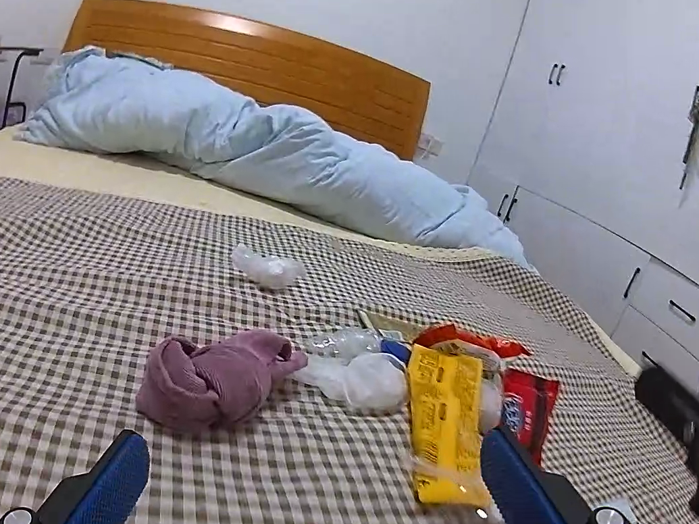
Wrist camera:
In the real world, how wide is the purple cloth?
A. 4.2 inches
B. 1.4 inches
C. 2.4 inches
Answer: C
